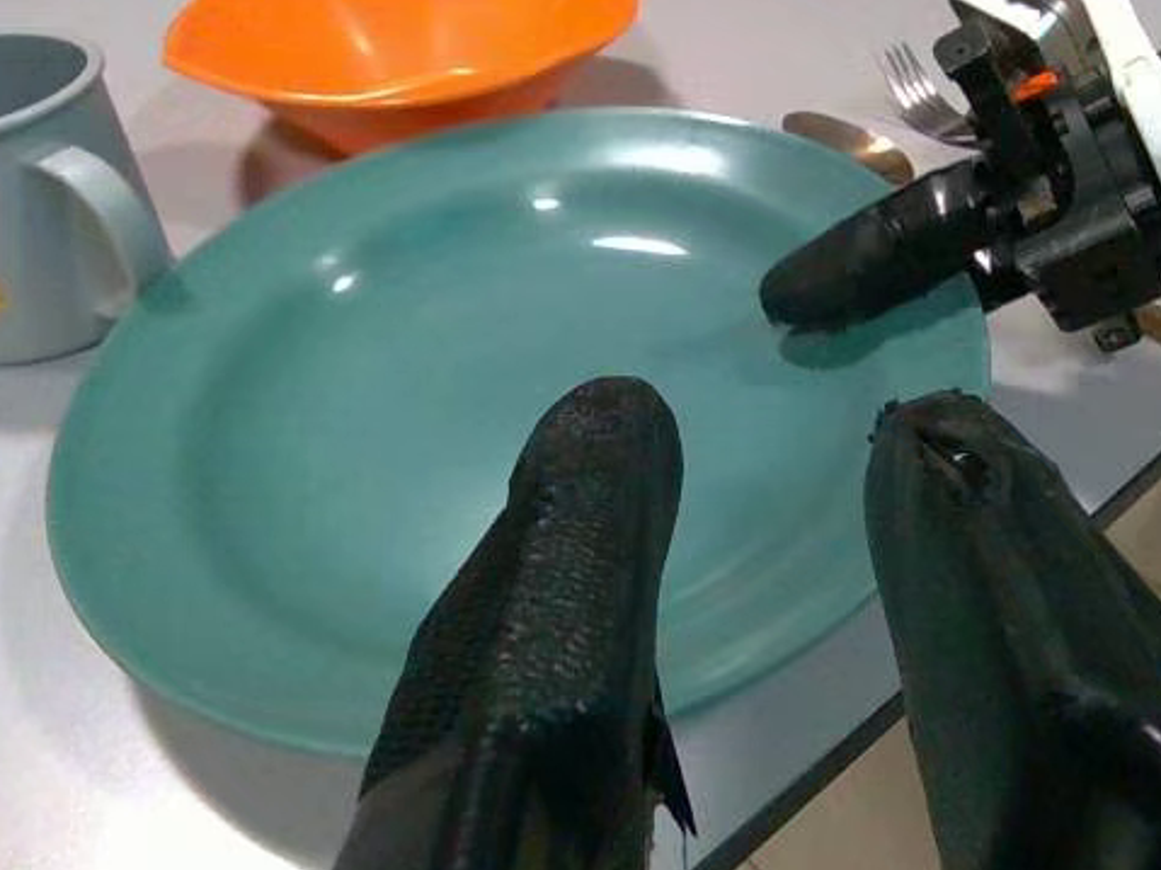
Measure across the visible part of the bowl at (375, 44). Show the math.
Actual size: about 15.1 cm
Edges: (163, 51), (616, 38)
Apparent size = sqrt((616 - 163)^2 + (51 - 38)^2) = 453 px
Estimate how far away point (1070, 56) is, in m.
0.22
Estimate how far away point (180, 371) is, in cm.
25.3
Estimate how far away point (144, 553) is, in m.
0.20
